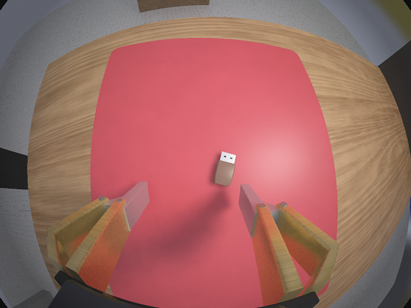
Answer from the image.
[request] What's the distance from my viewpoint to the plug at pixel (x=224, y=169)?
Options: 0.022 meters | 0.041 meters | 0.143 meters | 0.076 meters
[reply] 0.143 meters
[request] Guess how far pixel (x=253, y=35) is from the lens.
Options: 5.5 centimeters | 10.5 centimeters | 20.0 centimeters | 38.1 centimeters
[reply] 20.0 centimeters
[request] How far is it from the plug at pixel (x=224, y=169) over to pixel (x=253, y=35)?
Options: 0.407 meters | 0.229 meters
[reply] 0.229 meters
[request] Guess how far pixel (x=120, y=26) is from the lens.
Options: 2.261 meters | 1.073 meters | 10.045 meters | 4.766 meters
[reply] 1.073 meters
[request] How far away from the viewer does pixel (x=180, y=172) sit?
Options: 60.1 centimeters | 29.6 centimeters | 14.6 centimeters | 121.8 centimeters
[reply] 14.6 centimeters
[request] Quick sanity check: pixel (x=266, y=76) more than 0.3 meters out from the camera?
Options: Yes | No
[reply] No
